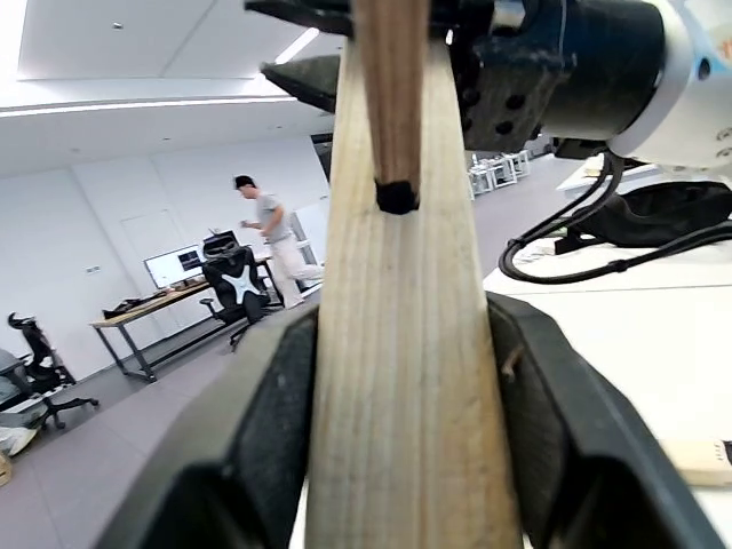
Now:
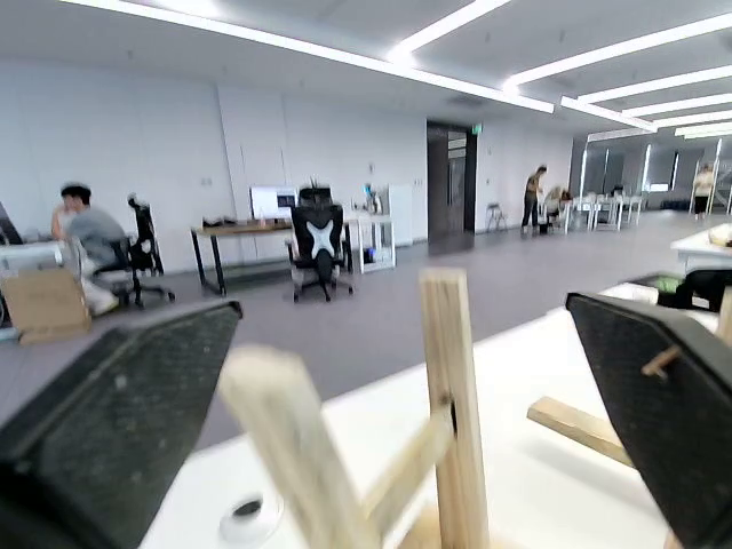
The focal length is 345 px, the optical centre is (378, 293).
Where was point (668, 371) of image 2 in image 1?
on the gripper
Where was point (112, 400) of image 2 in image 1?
on the gripper
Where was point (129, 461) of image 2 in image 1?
on the gripper
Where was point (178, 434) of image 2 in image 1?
on the gripper
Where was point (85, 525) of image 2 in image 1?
on the gripper
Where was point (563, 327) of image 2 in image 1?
hidden
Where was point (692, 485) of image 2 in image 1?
on the gripper
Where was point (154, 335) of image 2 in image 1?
on the gripper
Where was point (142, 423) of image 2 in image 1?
on the gripper
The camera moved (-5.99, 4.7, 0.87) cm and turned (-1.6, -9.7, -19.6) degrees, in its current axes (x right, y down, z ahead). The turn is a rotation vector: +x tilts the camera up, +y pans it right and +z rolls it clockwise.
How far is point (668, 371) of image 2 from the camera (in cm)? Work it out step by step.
In image 1: it moves with the camera, so can't triangulate
Estimated depth ≈ 6.2 cm
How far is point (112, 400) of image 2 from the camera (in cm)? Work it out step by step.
In image 1: it moves with the camera, so can't triangulate
Estimated depth ≈ 5.2 cm
